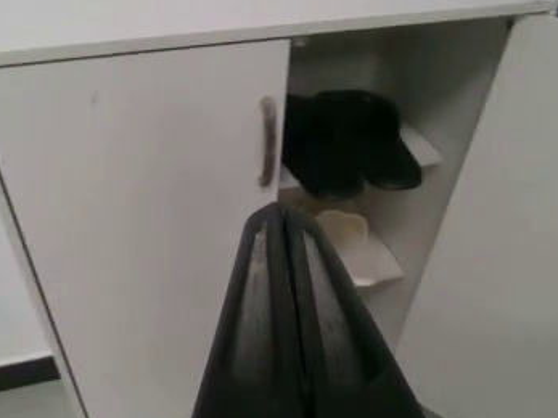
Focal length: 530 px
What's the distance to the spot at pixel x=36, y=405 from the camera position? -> ~39.3 inches.
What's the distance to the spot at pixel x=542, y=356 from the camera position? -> ~28.1 inches.
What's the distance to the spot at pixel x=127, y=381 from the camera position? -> ~26.2 inches.
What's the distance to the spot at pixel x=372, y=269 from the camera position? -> ~33.2 inches.
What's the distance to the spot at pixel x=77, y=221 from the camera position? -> ~19.0 inches.
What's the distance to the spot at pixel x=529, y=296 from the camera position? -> ~26.9 inches.
